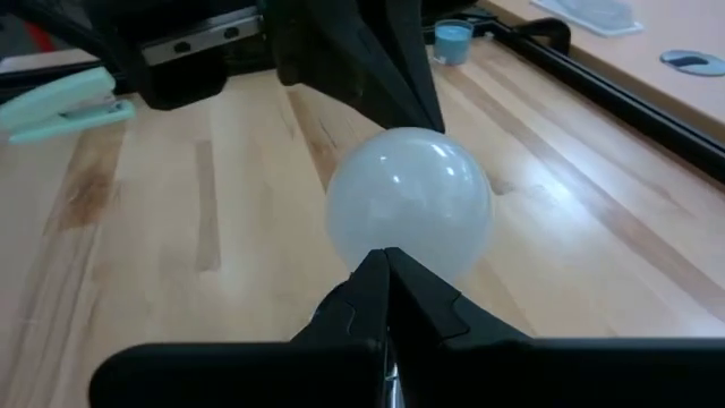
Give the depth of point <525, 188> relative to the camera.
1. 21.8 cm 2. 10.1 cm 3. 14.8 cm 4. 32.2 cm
4.
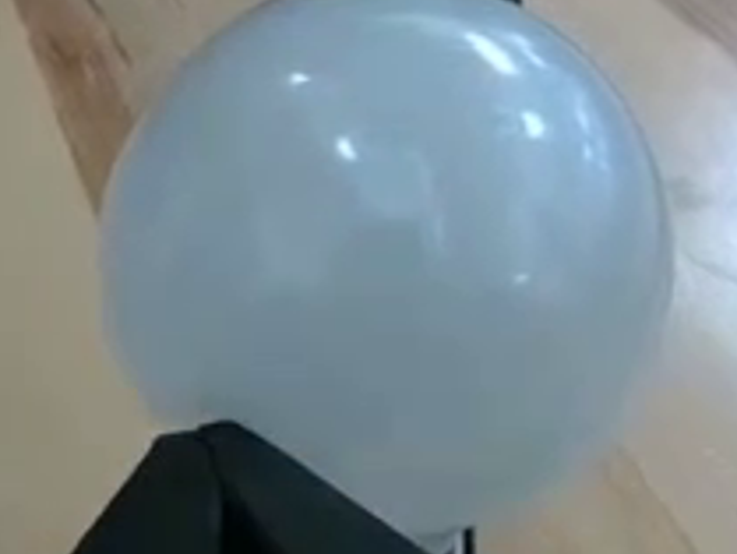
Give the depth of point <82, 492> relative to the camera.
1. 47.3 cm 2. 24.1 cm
2.
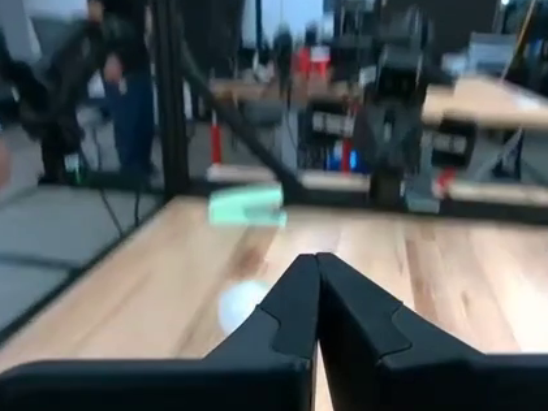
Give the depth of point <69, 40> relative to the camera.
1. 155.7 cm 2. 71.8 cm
2.
